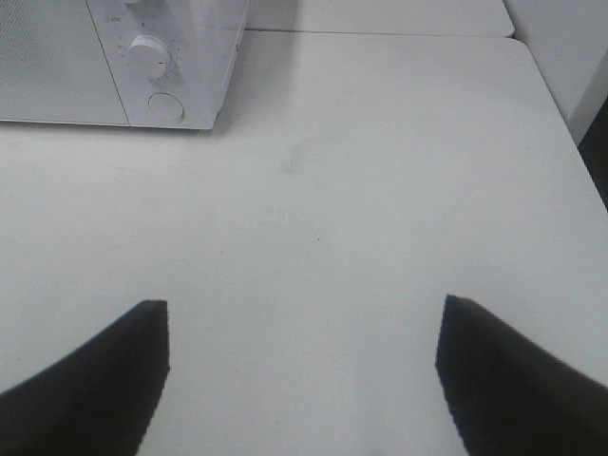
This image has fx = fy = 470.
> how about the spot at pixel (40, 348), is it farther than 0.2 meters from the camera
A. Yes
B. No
A.
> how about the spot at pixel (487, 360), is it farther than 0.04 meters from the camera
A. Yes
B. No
A.
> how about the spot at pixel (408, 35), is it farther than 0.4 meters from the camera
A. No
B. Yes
B.
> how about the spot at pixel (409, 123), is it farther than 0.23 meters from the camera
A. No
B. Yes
B.
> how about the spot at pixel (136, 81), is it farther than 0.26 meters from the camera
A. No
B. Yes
B.
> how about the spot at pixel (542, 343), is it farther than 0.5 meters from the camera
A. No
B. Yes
A.
